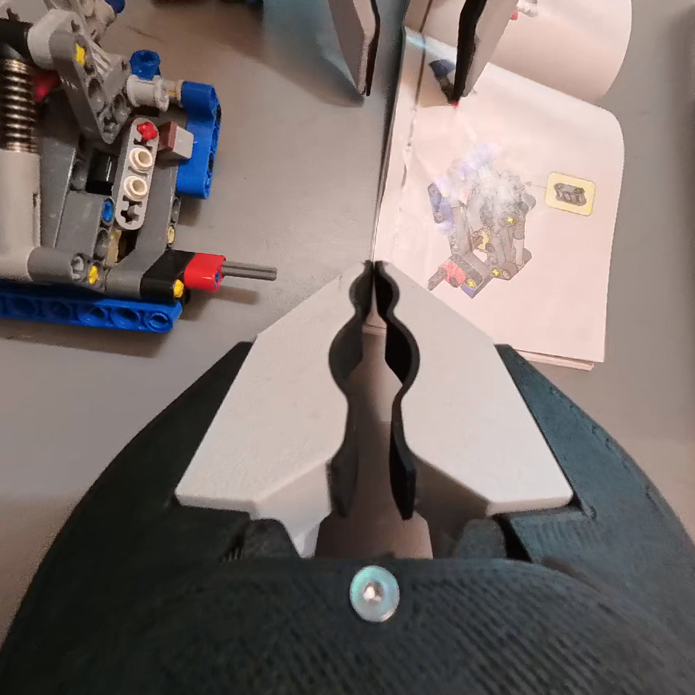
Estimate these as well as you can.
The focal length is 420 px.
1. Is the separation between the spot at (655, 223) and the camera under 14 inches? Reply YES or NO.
YES
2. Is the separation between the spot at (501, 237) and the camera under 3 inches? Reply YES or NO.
NO
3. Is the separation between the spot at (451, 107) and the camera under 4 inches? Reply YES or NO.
NO
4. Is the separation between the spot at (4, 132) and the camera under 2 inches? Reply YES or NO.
NO
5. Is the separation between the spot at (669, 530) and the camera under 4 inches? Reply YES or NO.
YES
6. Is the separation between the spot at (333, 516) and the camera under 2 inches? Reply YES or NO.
NO
